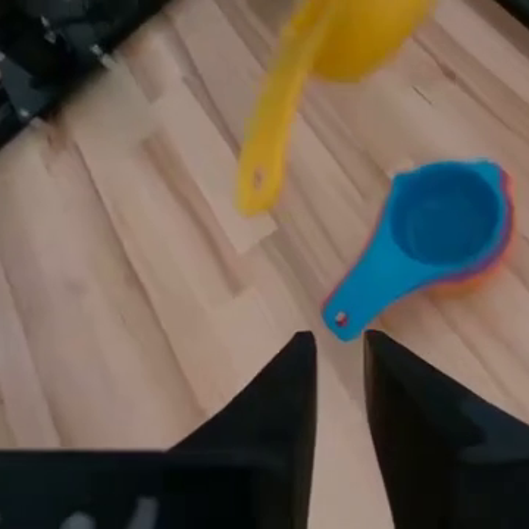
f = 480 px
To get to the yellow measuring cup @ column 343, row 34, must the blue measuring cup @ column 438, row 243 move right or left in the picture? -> Left
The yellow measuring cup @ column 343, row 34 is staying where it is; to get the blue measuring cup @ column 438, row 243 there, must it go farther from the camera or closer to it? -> Closer
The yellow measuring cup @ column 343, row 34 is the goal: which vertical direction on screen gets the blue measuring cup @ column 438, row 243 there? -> Up
